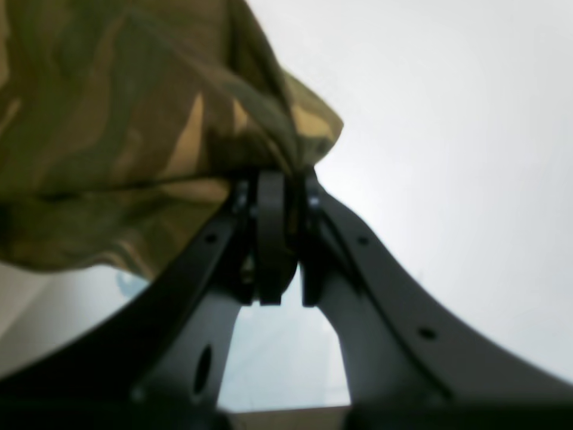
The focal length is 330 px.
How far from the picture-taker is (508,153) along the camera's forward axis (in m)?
0.187

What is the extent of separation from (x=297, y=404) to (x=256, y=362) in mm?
52

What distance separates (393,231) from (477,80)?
0.092 metres

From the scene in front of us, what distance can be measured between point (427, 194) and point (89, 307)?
0.701ft

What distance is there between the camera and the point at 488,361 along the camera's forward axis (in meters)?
0.051

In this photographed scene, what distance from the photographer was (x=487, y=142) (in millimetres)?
184

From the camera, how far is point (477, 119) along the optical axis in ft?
0.586

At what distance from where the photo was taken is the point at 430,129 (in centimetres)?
17.8

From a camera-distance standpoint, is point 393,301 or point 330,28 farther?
point 330,28

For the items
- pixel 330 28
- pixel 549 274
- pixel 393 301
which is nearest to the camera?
pixel 393 301

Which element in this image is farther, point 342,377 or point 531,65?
point 342,377

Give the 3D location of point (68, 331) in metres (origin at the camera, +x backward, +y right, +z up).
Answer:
(-0.203, -0.136, -0.073)

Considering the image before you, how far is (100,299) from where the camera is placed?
0.197 metres

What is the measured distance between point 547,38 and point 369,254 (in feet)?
0.584

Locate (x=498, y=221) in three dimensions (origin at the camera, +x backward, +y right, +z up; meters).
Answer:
(-0.201, 0.131, -0.004)

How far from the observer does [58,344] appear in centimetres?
20.6

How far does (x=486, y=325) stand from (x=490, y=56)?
0.571ft

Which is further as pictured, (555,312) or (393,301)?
(555,312)

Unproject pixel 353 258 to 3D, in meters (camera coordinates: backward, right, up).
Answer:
(-0.075, 0.015, -0.010)

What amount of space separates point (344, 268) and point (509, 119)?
0.541 feet

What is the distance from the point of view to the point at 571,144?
0.188 metres

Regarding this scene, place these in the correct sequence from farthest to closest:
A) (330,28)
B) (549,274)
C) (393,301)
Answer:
(549,274) > (330,28) > (393,301)

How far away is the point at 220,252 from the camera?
0.078 meters
